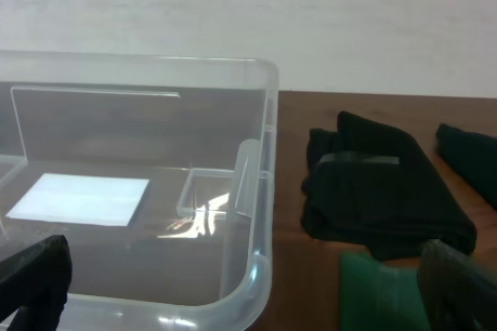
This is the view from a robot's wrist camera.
Q1. The black garment near column 381, row 204 doesn't move. Which way, right or left, does the container near column 112, row 144 need to travel in the image to reach it?
A1. right

Q2. Does 0.1 m of forward motion undershoot the black garment near column 381, row 204, in terms of where the gripper's fingertips end up?
A2. yes

Q3. Looking at this image, if the gripper moves 0.12 m forward, will the fingertips stop short of the container near column 112, row 144?
A3. yes

Q4. Which way does the black garment near column 381, row 204 have to go in the picture to reach the container near column 112, row 144? Up or down?
A4. up

